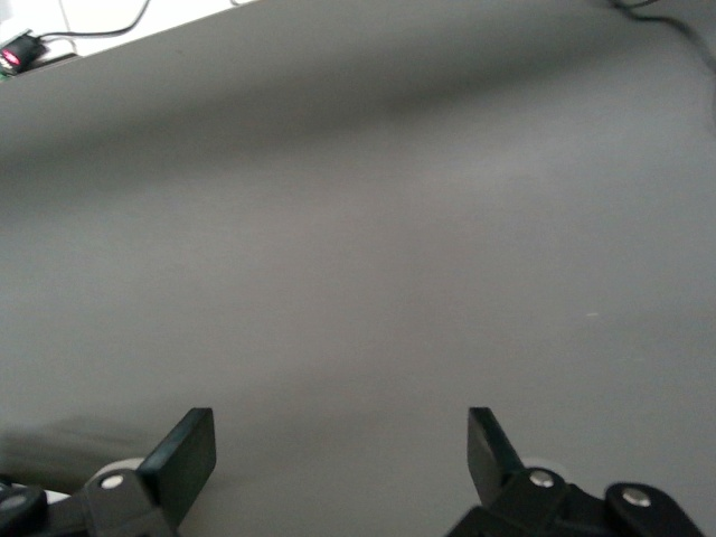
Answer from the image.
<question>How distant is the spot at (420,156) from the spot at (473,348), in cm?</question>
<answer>That's roughly 26.6 centimetres.</answer>
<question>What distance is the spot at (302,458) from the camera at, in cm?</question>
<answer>The spot at (302,458) sits about 62.2 centimetres away.</answer>
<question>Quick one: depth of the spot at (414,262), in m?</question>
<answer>Around 0.578 metres.</answer>
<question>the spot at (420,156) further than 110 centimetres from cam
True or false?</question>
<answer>False.</answer>
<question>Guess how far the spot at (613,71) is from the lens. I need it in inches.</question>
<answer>Its depth is about 21.0 inches.</answer>
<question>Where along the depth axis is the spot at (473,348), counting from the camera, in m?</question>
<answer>0.584 metres or so.</answer>
